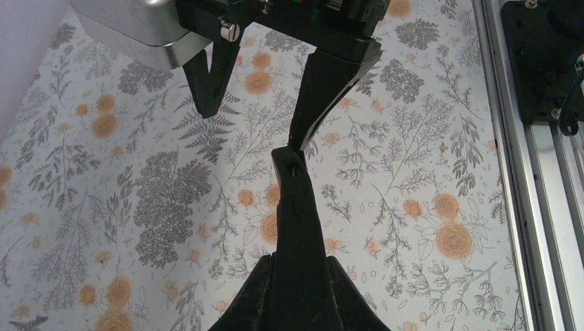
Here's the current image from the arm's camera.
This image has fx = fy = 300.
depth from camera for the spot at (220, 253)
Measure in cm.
Estimated at 35.7 centimetres.
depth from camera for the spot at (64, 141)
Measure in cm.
Estimated at 43.9 centimetres.
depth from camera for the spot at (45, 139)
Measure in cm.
Estimated at 44.3 centimetres.
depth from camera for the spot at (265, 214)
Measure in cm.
Estimated at 36.9 centimetres.
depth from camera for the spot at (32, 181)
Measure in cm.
Estimated at 42.0 centimetres.
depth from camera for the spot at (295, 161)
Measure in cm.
Estimated at 15.1 centimetres.
